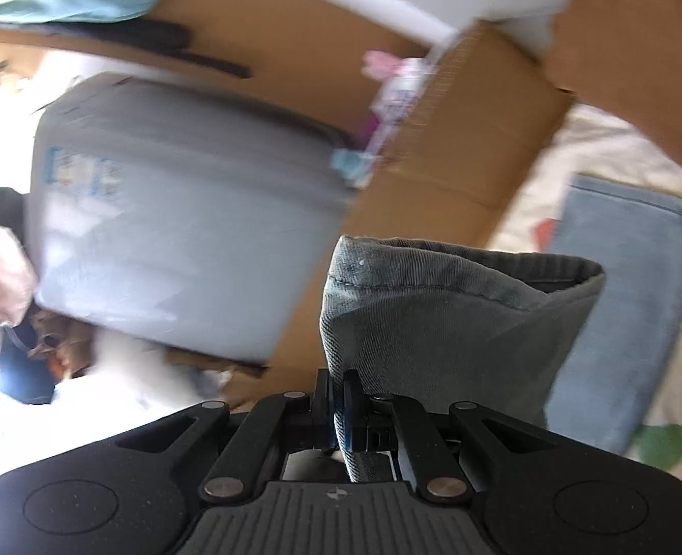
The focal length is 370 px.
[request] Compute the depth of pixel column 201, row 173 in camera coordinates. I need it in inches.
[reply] 22.6 inches, roughly.
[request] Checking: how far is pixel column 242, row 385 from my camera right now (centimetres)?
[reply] 86.9 centimetres from the camera.
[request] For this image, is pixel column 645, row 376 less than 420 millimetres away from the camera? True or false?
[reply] True.
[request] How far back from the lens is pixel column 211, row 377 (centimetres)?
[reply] Looks like 81.8 centimetres.
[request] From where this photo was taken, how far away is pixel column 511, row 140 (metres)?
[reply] About 0.474 metres.
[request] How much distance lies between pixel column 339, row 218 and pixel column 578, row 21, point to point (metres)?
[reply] Close to 0.491 metres.
